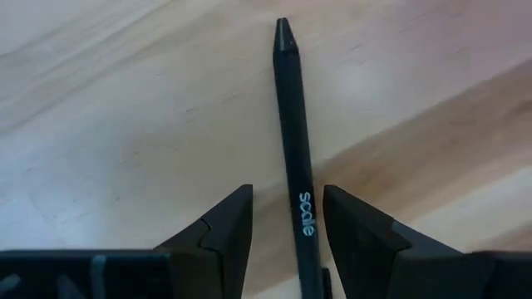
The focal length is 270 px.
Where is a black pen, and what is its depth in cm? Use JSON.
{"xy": [293, 124], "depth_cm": 10.2}
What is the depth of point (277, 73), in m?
0.098
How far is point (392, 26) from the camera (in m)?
0.099
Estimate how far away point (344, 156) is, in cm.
10.8
